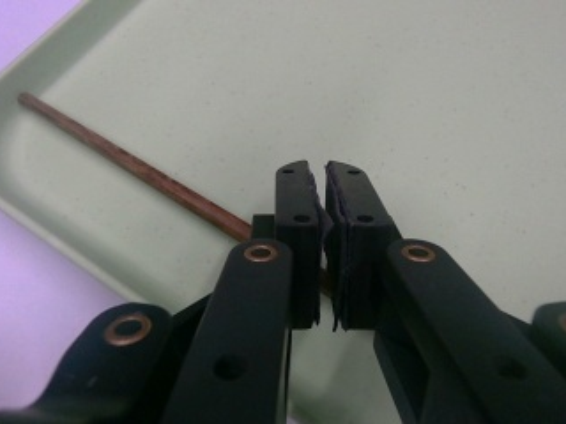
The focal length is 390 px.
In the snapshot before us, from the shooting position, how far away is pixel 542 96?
138mm

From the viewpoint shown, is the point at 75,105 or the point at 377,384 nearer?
the point at 377,384

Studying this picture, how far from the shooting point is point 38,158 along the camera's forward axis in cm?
13.8

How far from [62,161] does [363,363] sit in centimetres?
12.1

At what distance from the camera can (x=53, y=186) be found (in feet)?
0.438

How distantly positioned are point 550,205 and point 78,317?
0.153m

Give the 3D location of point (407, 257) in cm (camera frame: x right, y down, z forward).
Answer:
(2.5, 0.9, 7.5)

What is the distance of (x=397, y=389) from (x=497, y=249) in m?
0.067

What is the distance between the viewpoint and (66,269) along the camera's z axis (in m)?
0.124

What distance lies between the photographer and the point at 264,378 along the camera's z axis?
5.0cm

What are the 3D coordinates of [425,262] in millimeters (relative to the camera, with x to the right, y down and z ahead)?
(27, 10, 73)

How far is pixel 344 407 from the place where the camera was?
0.101 metres

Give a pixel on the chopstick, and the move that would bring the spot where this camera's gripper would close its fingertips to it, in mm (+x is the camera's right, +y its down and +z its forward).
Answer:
[131, 166], offset (-59, -11, 23)

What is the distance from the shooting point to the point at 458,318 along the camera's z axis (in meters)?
0.059

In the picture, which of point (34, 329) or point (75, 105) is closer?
point (34, 329)

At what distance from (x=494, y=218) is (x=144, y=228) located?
0.369ft

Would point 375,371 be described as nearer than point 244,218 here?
Yes

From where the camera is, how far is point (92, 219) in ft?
0.418
